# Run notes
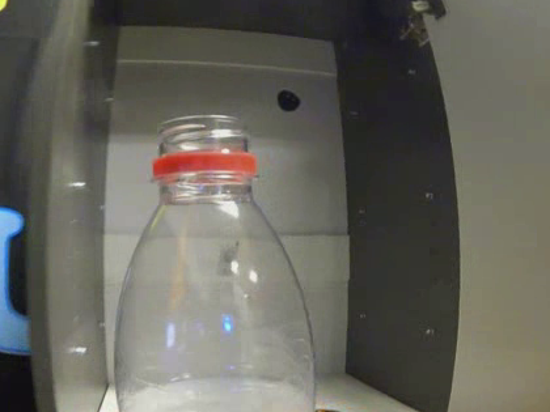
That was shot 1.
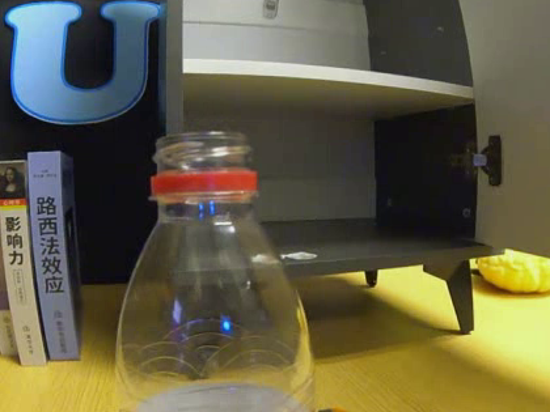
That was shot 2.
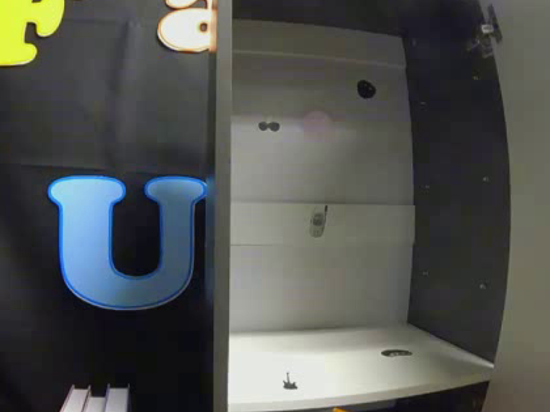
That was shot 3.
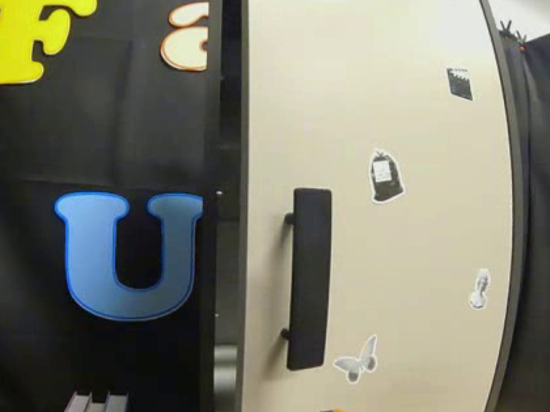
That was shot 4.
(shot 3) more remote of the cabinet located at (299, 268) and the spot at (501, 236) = The cabinet located at (299, 268)
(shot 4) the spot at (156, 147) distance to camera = 86.4 cm
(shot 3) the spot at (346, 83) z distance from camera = 74.6 cm
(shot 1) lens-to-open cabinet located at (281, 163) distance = 63.6 cm
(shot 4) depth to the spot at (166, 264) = 84.0 cm
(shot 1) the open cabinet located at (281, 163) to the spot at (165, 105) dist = 20.4 cm
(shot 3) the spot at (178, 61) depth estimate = 85.9 cm
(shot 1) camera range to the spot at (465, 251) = 36.0 cm
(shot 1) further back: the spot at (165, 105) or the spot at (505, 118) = The spot at (165, 105)
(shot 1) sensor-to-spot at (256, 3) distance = 53.4 cm
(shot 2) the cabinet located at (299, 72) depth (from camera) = 38.1 cm
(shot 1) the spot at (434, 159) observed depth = 42.7 cm
